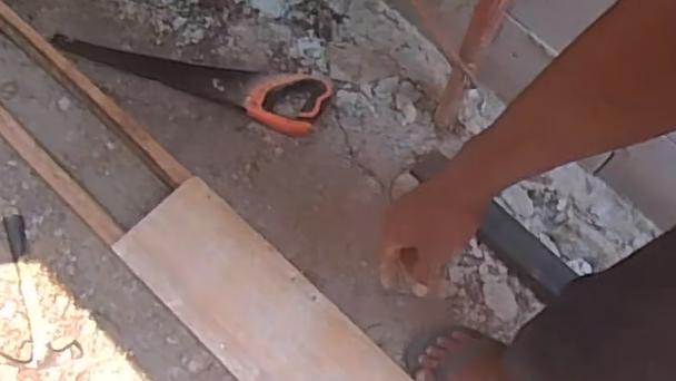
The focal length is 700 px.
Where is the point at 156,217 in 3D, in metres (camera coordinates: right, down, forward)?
(-0.273, 0.041, 1.051)

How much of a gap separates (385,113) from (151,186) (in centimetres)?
44.7

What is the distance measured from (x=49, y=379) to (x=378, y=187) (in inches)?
23.38

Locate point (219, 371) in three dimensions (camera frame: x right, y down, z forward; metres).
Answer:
(-0.177, 0.270, 1.043)

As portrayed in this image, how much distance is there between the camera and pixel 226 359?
39.55 inches

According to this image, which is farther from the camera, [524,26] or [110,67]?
[110,67]

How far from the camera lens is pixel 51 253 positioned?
1083 mm

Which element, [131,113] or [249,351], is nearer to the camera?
[249,351]

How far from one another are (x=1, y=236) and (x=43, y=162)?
131 millimetres

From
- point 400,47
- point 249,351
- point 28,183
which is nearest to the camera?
point 249,351

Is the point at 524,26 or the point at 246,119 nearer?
the point at 524,26

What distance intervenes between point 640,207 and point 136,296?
0.857 m

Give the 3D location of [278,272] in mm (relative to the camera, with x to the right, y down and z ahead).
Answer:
(-89, 123, 1051)

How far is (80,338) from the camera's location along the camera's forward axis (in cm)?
105.1

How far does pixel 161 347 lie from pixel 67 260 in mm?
201

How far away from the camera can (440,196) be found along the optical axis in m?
0.531

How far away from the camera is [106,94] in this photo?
1132 millimetres

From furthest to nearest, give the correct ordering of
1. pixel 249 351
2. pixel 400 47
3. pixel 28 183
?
1. pixel 400 47
2. pixel 28 183
3. pixel 249 351

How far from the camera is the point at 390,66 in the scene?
1303mm

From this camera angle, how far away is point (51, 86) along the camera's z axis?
3.918ft

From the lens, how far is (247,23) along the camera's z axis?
4.248ft

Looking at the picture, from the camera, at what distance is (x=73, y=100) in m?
1.173

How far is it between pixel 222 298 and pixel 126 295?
17.4 cm
